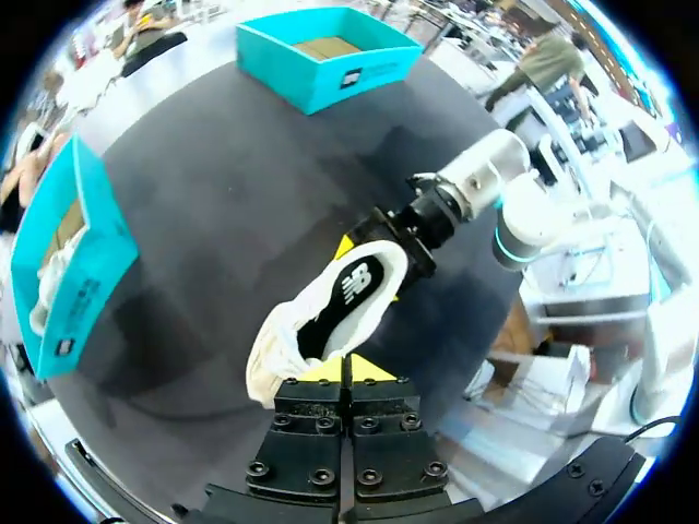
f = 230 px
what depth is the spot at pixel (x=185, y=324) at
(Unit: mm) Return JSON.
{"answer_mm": 290}
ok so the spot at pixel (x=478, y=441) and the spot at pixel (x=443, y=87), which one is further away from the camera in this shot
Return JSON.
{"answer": "spot at pixel (x=443, y=87)"}
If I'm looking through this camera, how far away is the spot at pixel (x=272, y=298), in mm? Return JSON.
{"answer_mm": 335}
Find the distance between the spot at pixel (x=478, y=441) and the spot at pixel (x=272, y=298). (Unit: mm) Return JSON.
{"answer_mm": 697}
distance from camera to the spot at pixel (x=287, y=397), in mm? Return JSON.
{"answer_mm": 76}
